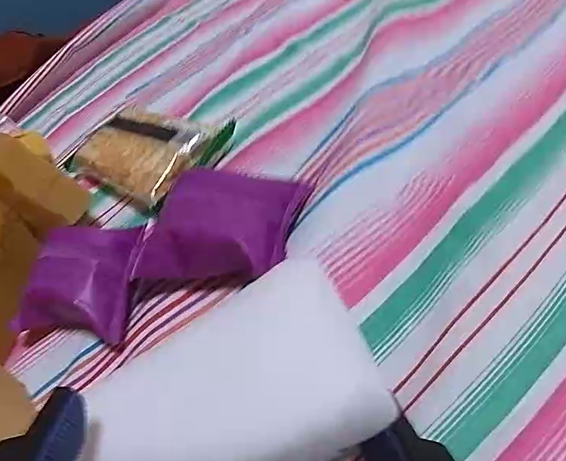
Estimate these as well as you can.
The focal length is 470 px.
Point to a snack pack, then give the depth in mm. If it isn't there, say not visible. (146, 156), 222 mm
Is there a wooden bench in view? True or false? False
